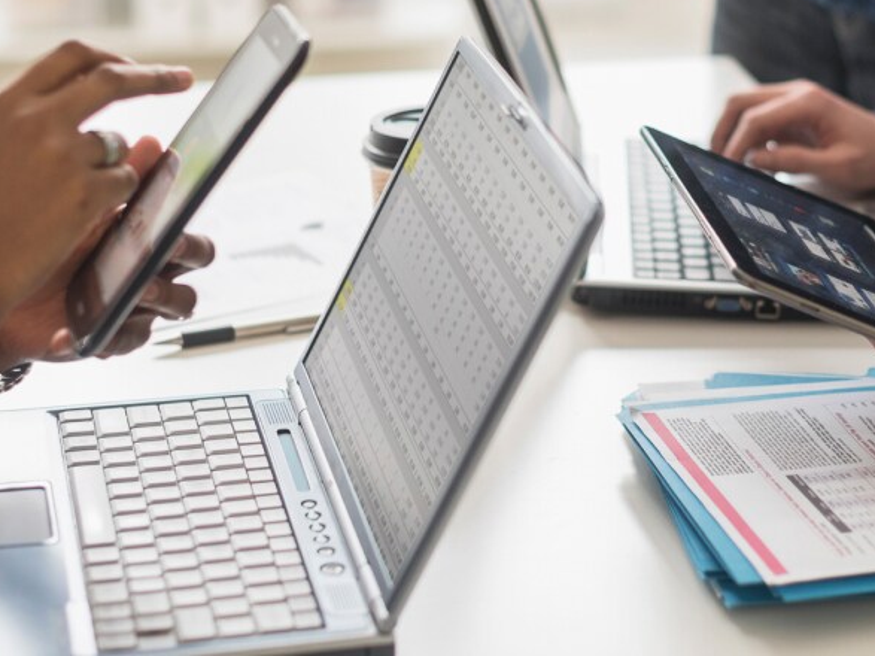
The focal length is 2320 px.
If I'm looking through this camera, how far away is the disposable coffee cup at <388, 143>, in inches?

60.3 in

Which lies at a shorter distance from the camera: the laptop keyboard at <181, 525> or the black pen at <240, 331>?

The laptop keyboard

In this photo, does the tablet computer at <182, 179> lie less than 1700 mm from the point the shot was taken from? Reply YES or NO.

YES

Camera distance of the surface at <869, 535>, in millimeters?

1296 mm

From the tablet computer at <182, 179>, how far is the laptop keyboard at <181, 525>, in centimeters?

19.3 cm

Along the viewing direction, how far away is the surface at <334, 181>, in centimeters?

178.4 cm

